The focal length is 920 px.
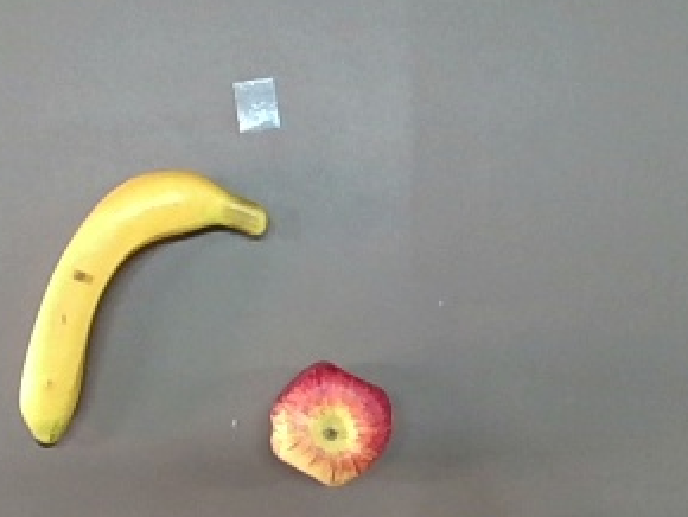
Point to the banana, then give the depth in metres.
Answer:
(98, 290), 0.515 metres

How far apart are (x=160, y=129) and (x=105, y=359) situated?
14.2cm

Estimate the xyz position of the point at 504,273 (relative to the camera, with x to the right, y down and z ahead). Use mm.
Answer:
(94, 11, 564)

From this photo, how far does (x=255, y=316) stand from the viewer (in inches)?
21.76

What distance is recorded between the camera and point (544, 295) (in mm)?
566

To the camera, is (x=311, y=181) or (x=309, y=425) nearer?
(x=309, y=425)

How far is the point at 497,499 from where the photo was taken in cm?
56.5

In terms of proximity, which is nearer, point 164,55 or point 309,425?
point 309,425

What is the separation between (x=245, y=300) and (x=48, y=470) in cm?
16.2

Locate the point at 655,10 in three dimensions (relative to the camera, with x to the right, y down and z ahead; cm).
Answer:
(17.7, -14.1, 57.0)

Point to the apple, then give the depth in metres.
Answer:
(330, 420), 0.497 metres

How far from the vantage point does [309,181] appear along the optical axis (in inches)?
21.85

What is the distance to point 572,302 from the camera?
568mm

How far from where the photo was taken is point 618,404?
570 mm

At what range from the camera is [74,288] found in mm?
509

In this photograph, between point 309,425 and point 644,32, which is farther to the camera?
point 644,32

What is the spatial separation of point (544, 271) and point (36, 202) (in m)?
0.31

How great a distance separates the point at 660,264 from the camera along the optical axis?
57.1 cm

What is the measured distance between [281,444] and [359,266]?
122 mm
